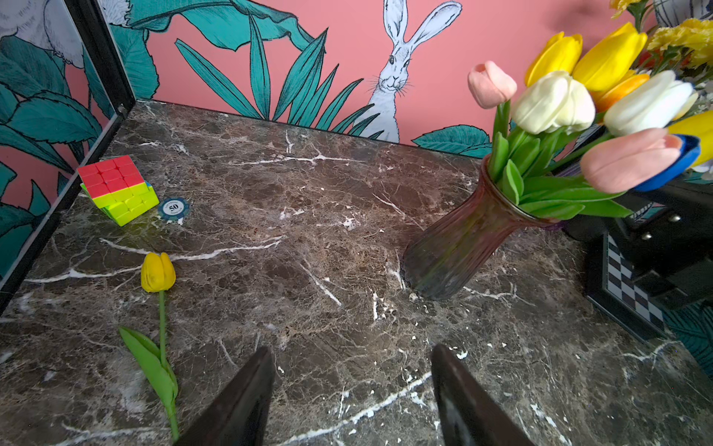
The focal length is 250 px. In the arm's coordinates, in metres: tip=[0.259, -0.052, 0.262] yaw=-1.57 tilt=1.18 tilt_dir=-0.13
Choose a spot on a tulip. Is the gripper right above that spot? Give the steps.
Tulip: at (494, 87)
Going straight down, the gripper lands at: (286, 411)
Error right in the image ≈ 0.133 m
Error up in the image ≈ 0.218 m
Image right, in the arm's axes = (cos(yaw), sin(yaw)) = (cos(-1.57), sin(-1.57)) = (0.001, -1.000)
Image up, in the arm's axes = (-sin(yaw), cos(yaw)) = (1.000, 0.001)
Move = error right × image right + error up × image up = 0.133 × (0.001, -1.000) + 0.218 × (1.000, 0.001) = (0.218, -0.133) m
Goal = tip + move = (0.259, -0.052) + (0.218, -0.133) = (0.477, -0.185) m
Distance to move = √(0.218² + (-0.133)²) = 0.255 m
Lined up (within 0.02 m)? 0.255 ≥ 0.02, so no
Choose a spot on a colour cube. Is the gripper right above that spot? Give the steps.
Colour cube: at (120, 192)
Going straight down, the gripper lands at: (286, 411)
Error right in the image ≈ -0.242 m
Error up in the image ≈ 0.202 m
Image right, in the arm's axes = (cos(yaw), sin(yaw)) = (cos(-1.57), sin(-1.57)) = (0.001, -1.000)
Image up, in the arm's axes = (-sin(yaw), cos(yaw)) = (1.000, 0.001)
Move = error right × image right + error up × image up = -0.242 × (0.001, -1.000) + 0.202 × (1.000, 0.001) = (0.202, 0.242) m
Goal = tip + move = (0.259, -0.052) + (0.202, 0.242) = (0.461, 0.190) m
Distance to move = √(0.202² + 0.242²) = 0.315 m
Lined up (within 0.02 m)? 0.315 ≥ 0.02, so no
